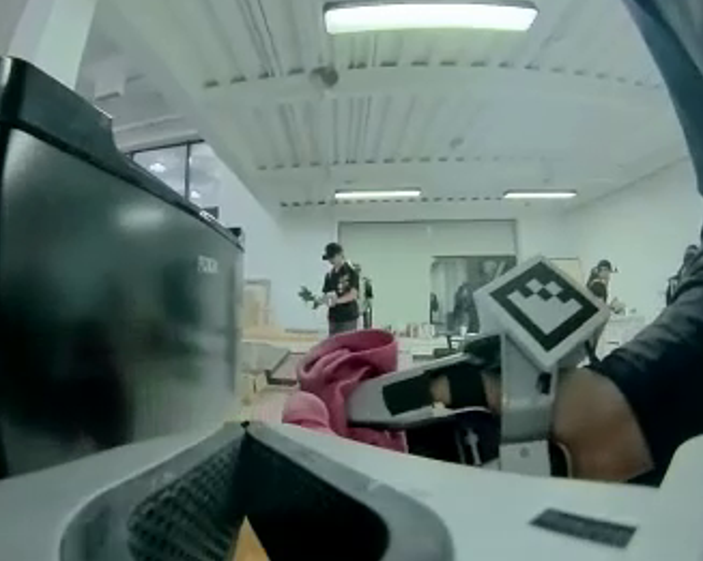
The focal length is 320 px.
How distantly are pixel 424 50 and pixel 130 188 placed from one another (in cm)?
273.8

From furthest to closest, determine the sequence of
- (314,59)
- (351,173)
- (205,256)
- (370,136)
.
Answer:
(351,173), (370,136), (314,59), (205,256)

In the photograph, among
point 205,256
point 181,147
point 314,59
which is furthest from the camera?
point 181,147

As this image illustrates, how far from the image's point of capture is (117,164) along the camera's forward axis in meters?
0.13

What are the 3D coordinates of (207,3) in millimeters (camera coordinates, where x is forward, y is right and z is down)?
(1466, -751, -1729)

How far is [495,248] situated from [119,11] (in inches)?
245.45

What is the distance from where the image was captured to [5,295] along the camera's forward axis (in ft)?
0.24

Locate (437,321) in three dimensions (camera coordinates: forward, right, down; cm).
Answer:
(596.7, 152.1, 71.4)

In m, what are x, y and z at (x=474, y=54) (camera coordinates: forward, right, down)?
(2.274, 1.051, -1.683)

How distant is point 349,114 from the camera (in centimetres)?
305.6

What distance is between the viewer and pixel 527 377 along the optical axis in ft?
0.63

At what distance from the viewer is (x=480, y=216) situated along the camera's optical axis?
5.86 metres

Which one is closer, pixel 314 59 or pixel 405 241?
pixel 314 59

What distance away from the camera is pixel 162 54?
1541mm

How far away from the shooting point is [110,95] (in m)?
4.17

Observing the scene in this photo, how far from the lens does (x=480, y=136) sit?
12.032 feet

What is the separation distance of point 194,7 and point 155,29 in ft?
0.94

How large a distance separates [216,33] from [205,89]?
61.3 centimetres

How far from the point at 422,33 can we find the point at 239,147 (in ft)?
7.11

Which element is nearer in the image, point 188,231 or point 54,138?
point 54,138

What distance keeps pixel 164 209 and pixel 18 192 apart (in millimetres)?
113

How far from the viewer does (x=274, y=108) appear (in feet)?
9.06

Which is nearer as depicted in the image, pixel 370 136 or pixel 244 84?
pixel 244 84
